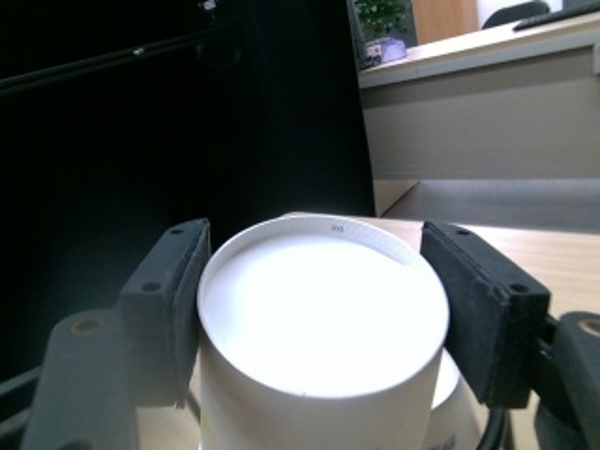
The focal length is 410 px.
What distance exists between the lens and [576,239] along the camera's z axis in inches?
17.75

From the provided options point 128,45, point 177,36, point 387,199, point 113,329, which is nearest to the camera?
point 113,329

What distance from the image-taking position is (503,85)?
1.42 meters

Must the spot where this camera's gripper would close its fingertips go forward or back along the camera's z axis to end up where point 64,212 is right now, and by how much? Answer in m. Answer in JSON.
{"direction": "forward", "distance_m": 1.019}

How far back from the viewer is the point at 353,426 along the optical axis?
0.228ft

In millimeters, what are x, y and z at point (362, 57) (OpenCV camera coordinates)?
(282, -761, 1860)

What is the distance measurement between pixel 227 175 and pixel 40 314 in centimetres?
75.9

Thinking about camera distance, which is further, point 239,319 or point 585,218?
point 585,218

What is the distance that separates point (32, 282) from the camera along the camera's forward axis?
3.552 ft

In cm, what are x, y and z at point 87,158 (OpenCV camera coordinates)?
(-63.0, -19.7, 116.9)

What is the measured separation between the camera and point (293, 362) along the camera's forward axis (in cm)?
7.3

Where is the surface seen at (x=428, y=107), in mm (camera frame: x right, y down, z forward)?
(501, -460, 1622)

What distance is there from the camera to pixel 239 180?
154.2cm

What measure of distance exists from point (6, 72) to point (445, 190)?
63.09 inches

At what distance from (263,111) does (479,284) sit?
1.49m

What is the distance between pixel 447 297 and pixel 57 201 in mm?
1259

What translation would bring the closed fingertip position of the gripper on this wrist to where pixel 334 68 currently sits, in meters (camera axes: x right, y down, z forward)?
(0.112, -0.531, 1.258)

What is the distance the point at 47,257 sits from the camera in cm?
110.5

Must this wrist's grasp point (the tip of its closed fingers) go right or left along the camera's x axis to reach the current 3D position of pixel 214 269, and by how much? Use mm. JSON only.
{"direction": "left", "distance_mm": 22}

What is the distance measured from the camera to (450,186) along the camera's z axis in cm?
177.4

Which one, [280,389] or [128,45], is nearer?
[280,389]

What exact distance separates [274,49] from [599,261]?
4.043ft

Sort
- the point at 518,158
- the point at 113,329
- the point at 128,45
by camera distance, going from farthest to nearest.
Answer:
the point at 518,158
the point at 128,45
the point at 113,329

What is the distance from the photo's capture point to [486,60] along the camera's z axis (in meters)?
1.41

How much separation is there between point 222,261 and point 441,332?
0.158 ft

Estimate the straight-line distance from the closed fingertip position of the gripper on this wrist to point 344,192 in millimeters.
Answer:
1414

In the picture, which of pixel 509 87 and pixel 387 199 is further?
pixel 387 199
